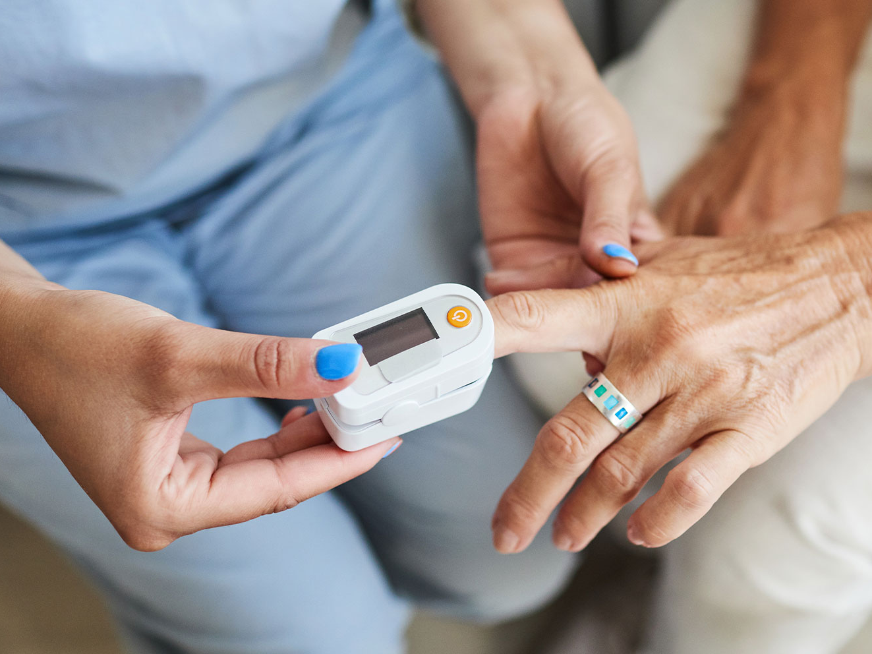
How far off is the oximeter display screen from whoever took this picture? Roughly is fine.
267 mm

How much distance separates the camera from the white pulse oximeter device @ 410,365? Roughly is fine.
261 mm

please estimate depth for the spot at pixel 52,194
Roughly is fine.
365 mm

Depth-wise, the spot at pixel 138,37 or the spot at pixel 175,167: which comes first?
the spot at pixel 138,37

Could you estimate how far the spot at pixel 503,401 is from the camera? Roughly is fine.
393 mm

